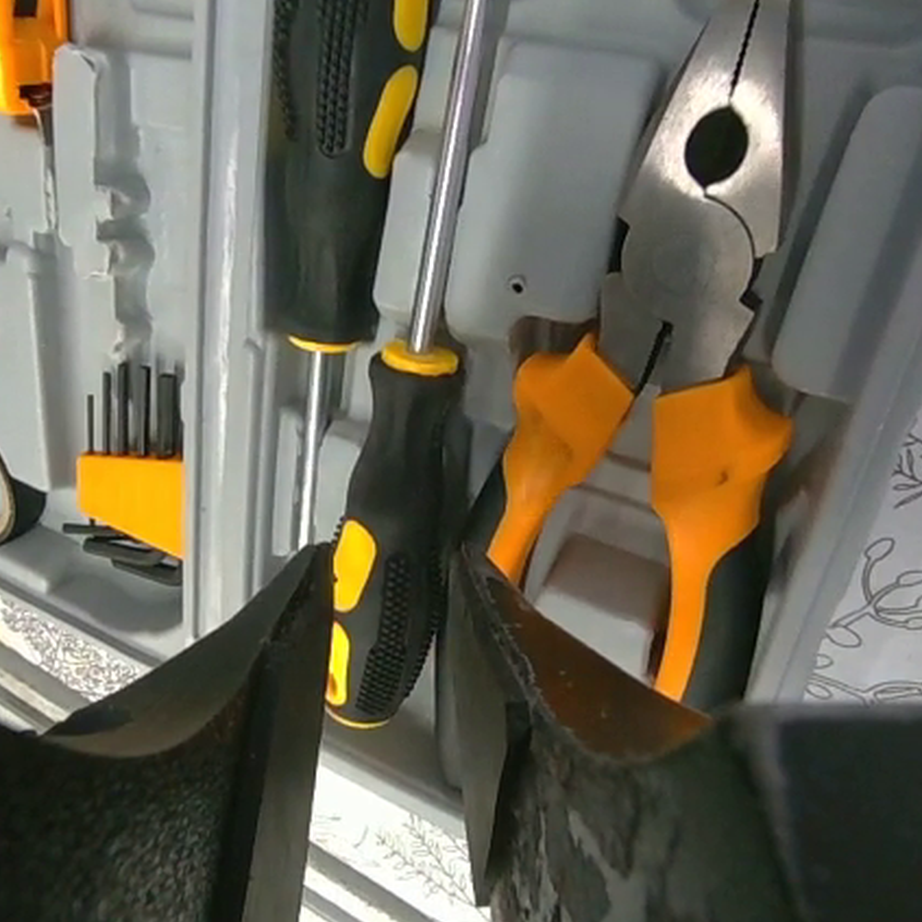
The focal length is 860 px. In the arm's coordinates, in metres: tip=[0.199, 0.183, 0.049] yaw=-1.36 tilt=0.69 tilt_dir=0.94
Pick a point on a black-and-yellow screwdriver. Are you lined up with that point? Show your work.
Black-and-yellow screwdriver: at (393, 543)
Spot straight below the gripper: (441, 518)
Offset right in the picture ≈ -0.007 m
Offset up in the picture ≈ -0.005 m
Picture right, in the arm's axes = (cos(yaw), sin(yaw)) = (cos(-1.36), sin(-1.36)) = (0.209, -0.978)
Picture up, in the arm's axes = (-sin(yaw), cos(yaw)) = (0.978, 0.209)
Move = offset right × picture right + offset up × picture up = -0.007 × (0.209, -0.978) + (-0.005) × (0.978, 0.209) = (-0.006, 0.006) m
New position = tip + move = (0.199, 0.183) + (-0.006, 0.006) = (0.193, 0.189) m
Length of the move = √((-0.006)² + 0.006²) = 0.008 m
Lined up (within 0.02 m)? 0.008 < 0.02, so yes
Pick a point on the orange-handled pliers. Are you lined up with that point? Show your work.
Orange-handled pliers: at (702, 208)
Spot straight below the gripper: (441, 518)
Offset right in the picture ≈ 0.042 m
Offset up in the picture ≈ 0.061 m
Picture right, in the arm's axes = (cos(yaw), sin(yaw)) = (cos(-1.36), sin(-1.36)) = (0.209, -0.978)
Picture up, in the arm's axes = (-sin(yaw), cos(yaw)) = (0.978, 0.209)
Move = offset right × picture right + offset up × picture up = 0.042 × (0.209, -0.978) + 0.061 × (0.978, 0.209) = (0.068, -0.028) m
New position = tip + move = (0.199, 0.183) + (0.068, -0.028) = (0.267, 0.155) m
Length of the move = √(0.068² + (-0.028)²) = 0.074 m
Lined up (within 0.02 m)? 0.074 ≥ 0.02, so no
